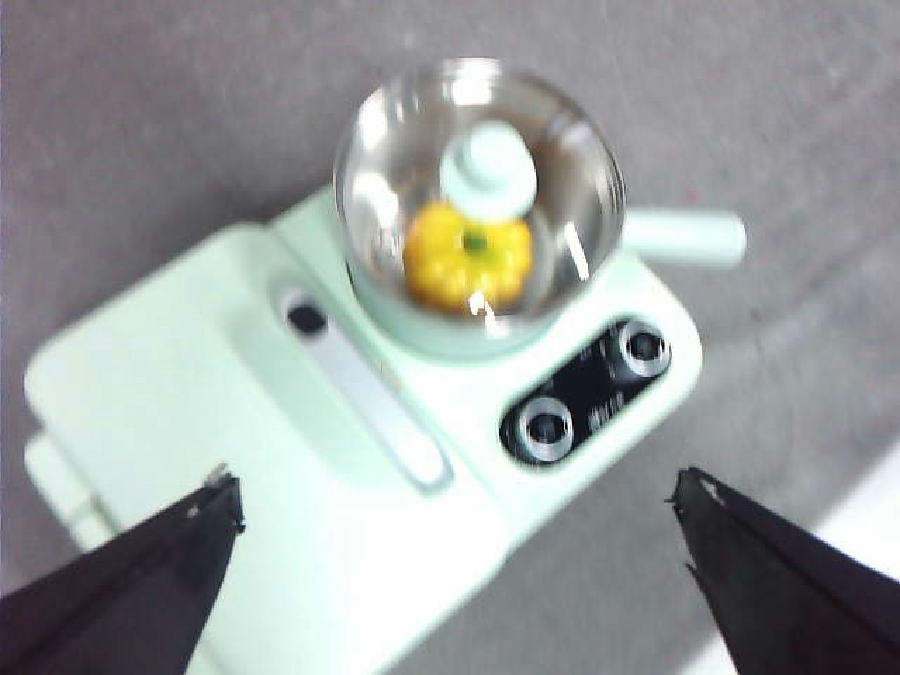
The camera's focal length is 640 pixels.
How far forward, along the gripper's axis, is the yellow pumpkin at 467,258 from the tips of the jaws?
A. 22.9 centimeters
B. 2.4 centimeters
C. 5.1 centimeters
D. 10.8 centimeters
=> A
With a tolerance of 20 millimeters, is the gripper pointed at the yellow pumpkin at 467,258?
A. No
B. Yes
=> B
